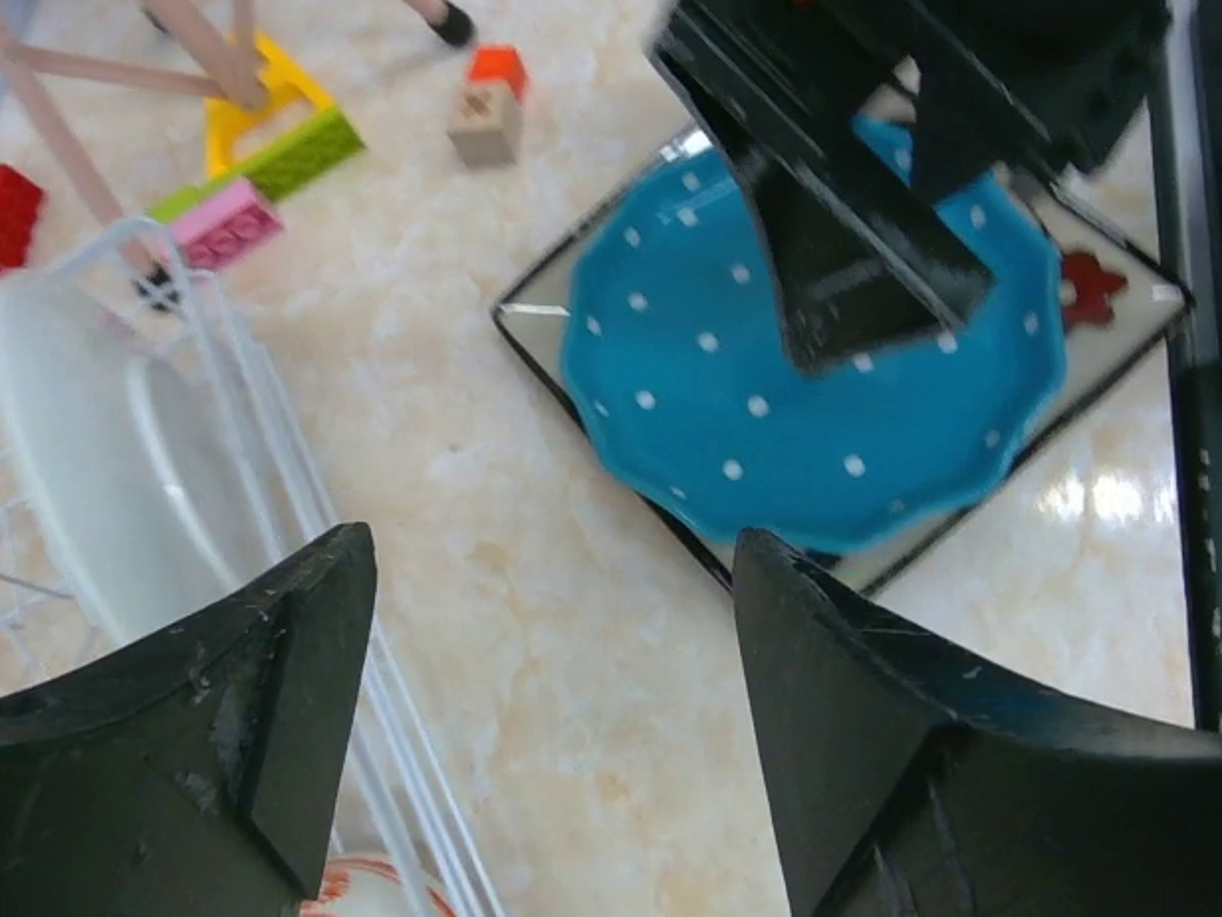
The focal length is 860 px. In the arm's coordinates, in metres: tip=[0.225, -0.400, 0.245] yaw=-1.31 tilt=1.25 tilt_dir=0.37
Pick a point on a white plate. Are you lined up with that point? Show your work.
White plate: pixel (78, 441)
Spot straight below the gripper: (722, 675)
Gap right in the image ≈ -0.155 m
Gap up in the image ≈ 0.052 m
Image right, in the arm's axes = (cos(yaw), sin(yaw)) = (cos(-1.31), sin(-1.31)) = (0.258, -0.966)
Image up, in the arm's axes = (-sin(yaw), cos(yaw)) = (0.966, 0.258)
Move = gap right × image right + gap up × image up = -0.155 × (0.258, -0.966) + 0.052 × (0.966, 0.258) = (0.010, 0.163) m
Target = tip + move = (0.225, -0.400) + (0.010, 0.163) = (0.235, -0.237) m
Length of the move = √(0.010² + 0.163²) = 0.163 m
Lined up (within 0.02 m)? 0.163 ≥ 0.02, so no
